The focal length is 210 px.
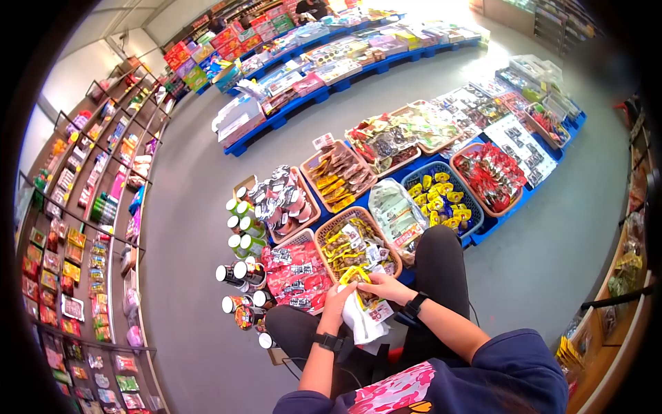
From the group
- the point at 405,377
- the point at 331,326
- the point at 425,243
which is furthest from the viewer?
the point at 425,243

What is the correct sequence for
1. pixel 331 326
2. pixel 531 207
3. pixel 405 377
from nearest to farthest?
pixel 405 377
pixel 331 326
pixel 531 207

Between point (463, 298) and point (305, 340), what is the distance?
1.322ft

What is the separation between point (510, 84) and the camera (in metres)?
0.942

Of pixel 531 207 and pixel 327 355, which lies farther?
pixel 531 207

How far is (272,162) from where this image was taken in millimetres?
1370

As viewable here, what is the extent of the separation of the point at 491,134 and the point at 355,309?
1.144m

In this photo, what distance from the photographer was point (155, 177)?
2200 mm

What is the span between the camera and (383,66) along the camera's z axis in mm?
1415

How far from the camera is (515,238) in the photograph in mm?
788

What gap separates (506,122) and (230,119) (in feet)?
6.466

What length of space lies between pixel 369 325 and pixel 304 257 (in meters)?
0.469

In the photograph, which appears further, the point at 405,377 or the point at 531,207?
the point at 531,207

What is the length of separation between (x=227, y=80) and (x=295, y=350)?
2889 millimetres

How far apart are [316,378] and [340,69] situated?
1.794m

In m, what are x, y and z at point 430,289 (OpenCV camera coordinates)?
(0.219, 0.159, 0.450)

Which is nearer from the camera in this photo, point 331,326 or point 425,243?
point 331,326

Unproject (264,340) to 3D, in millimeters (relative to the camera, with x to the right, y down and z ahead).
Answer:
(-294, 478, 721)

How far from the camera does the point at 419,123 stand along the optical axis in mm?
895

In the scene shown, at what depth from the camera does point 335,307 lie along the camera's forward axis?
0.458m

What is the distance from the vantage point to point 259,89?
1.441 m

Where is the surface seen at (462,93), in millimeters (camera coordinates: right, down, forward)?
(815, -843, 1027)

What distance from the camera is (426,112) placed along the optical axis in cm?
92.8
